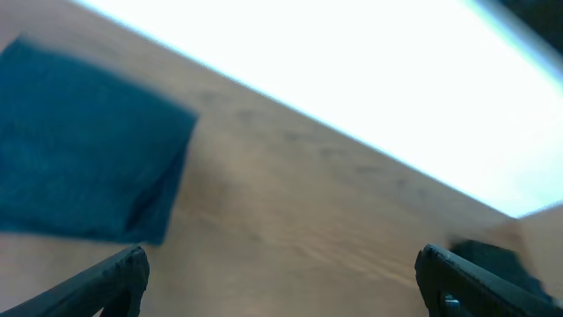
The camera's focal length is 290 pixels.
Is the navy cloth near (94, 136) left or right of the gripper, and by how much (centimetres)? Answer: left 26.2 cm
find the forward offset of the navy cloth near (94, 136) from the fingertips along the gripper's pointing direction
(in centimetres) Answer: about 29.4 cm
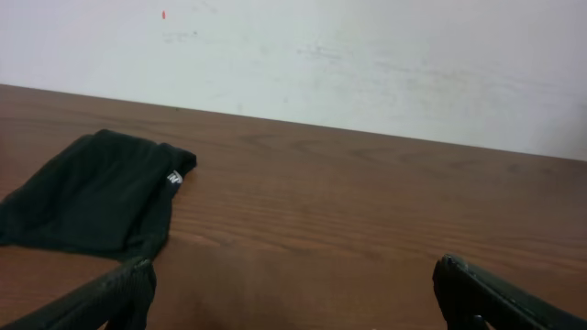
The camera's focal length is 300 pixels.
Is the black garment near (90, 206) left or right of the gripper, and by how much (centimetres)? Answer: left 21.0 cm
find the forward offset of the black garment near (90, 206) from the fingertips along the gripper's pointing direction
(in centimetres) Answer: about 18.0 cm
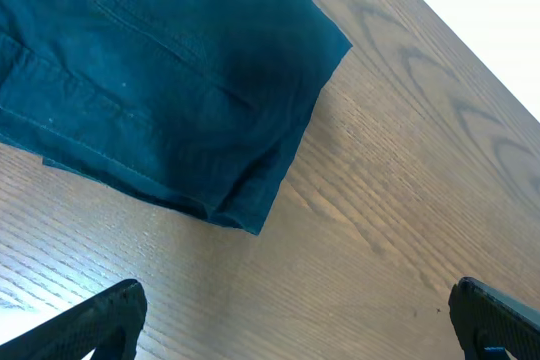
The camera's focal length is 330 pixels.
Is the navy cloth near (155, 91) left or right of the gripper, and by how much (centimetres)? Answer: left 11.2 cm
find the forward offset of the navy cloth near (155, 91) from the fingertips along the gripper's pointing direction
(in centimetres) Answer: about 18.4 cm
